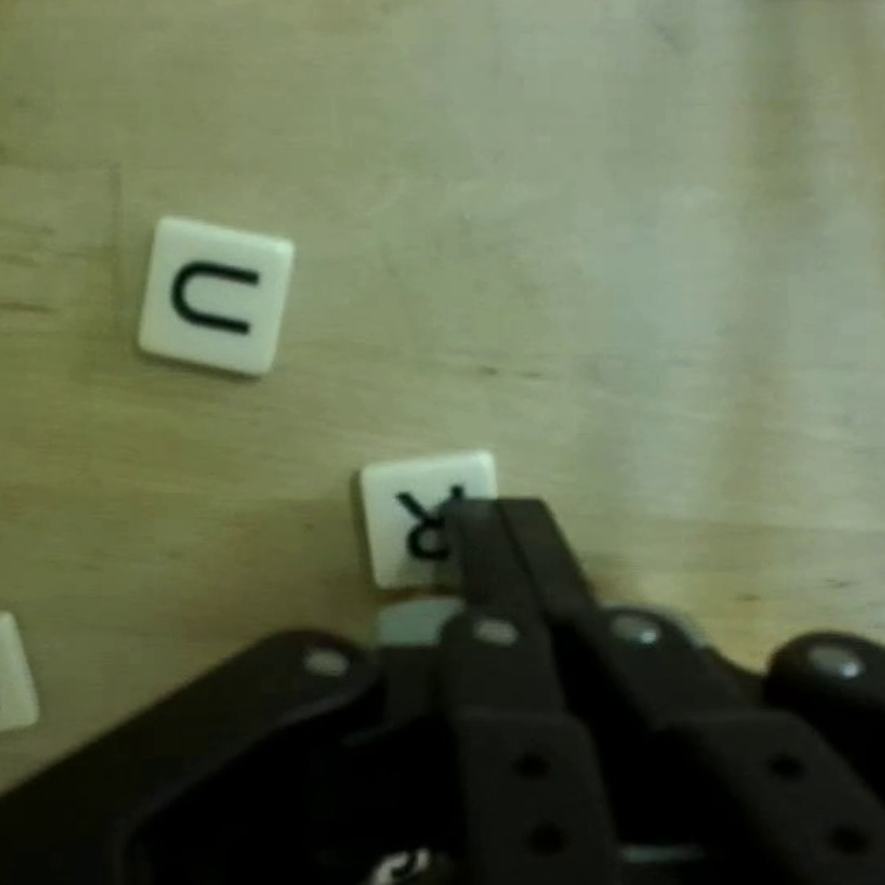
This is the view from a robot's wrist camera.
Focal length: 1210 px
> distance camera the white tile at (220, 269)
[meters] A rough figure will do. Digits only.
0.16
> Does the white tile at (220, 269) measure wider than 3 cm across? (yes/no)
no
